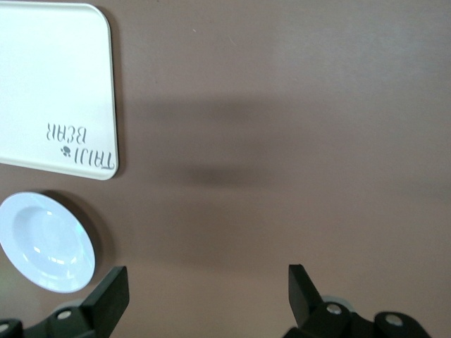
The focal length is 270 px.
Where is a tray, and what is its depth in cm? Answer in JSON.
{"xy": [58, 117], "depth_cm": 45.7}
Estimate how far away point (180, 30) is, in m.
0.370
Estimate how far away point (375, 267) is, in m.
0.410
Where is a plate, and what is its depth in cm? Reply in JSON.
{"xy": [44, 241], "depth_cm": 55.0}
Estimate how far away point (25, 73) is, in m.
0.445
